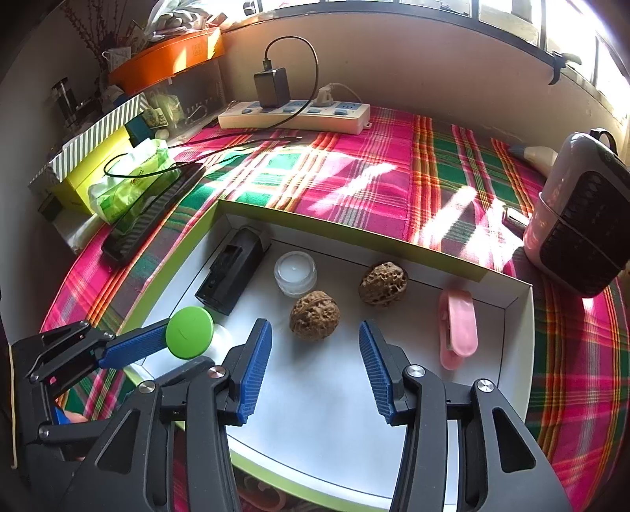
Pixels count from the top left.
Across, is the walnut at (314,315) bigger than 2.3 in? No.
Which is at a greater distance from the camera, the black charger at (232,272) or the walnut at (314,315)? The black charger.
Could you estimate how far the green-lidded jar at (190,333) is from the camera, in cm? ~12 cm.
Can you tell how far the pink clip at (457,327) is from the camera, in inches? ~4 in.
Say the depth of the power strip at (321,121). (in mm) ~293 mm.
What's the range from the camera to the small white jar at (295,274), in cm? ~15 cm.
